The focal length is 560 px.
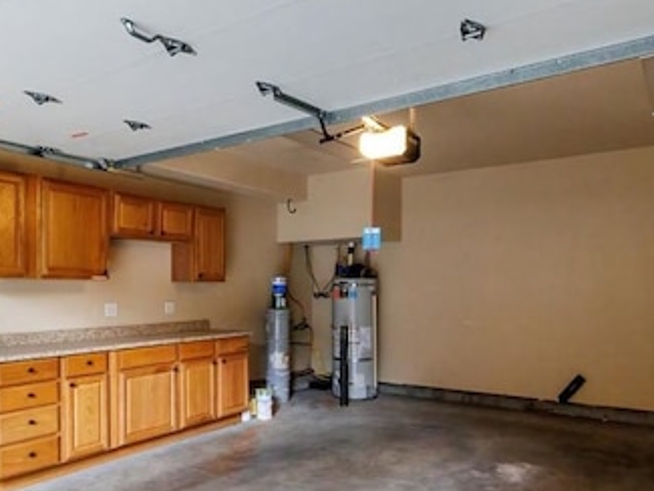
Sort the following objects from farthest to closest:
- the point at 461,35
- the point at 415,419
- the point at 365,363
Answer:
the point at 365,363 > the point at 415,419 > the point at 461,35

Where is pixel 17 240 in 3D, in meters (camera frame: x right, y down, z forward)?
(-2.18, -0.02, 3.88)

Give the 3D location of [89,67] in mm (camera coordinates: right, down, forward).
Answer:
(-1034, -760, 2477)

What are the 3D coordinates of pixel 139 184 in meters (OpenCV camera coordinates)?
(-1.71, -0.54, 5.10)

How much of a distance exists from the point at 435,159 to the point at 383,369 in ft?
8.54

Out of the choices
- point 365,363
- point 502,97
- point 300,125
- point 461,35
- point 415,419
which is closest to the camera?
point 461,35

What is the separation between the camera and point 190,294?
18.4ft

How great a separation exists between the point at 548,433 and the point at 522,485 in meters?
1.47

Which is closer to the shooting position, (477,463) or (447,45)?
(447,45)

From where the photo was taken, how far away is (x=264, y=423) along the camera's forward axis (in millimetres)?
5191

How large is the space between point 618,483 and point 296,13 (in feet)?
11.5

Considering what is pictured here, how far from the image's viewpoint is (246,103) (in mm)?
2974

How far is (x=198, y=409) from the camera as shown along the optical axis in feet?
15.7

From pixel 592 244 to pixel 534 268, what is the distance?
1.95 ft

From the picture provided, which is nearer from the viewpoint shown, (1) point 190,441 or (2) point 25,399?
(2) point 25,399

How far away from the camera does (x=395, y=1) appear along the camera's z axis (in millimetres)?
1940

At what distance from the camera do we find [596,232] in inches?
219

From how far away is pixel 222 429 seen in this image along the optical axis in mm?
4952

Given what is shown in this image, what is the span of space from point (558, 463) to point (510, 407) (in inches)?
71.9

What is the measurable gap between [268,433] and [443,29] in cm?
377

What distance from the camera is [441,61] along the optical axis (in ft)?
8.06

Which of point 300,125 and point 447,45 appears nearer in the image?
point 447,45

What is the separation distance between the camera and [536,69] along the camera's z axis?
248 centimetres
